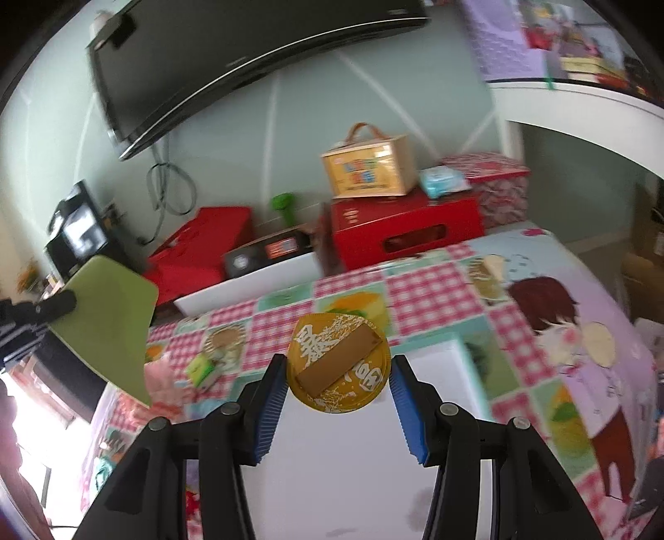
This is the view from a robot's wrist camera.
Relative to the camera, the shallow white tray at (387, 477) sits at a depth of 18.7 cm.
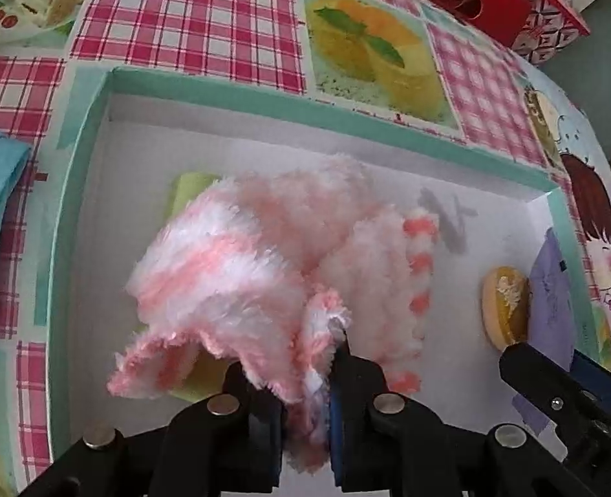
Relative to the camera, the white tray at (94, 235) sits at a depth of 12.4 cm.
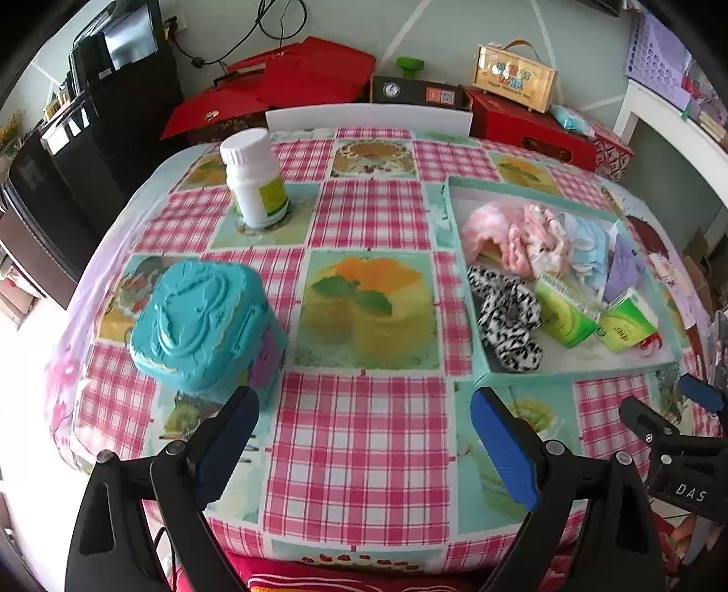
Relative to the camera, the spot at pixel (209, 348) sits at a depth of 11.9 cm.
